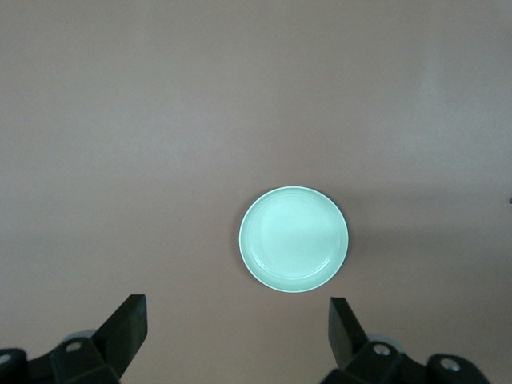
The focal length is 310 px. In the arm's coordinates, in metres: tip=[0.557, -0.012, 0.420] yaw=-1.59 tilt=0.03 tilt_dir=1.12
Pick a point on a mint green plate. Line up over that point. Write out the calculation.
Mint green plate: at (294, 232)
Where the gripper would land: (260, 212)
Error right in the picture ~ 0.063 m
Error up in the picture ~ -0.040 m
Picture right, in the arm's axes = (cos(yaw), sin(yaw)) = (cos(-1.59), sin(-1.59)) = (-0.019, -1.000)
Picture up, in the arm's axes = (-sin(yaw), cos(yaw)) = (1.000, -0.019)
Move = error right * picture right + error up * picture up = 0.063 * (-0.019, -1.000) + (-0.040) * (1.000, -0.019) = (-0.041, -0.062) m
Goal = tip + move = (0.557, -0.012) + (-0.041, -0.062) = (0.516, -0.074) m
Distance to move = sqrt((-0.041)**2 + (-0.062)**2) = 0.074 m
Already lined up (within 0.02 m)? 0.074 >= 0.02, so no
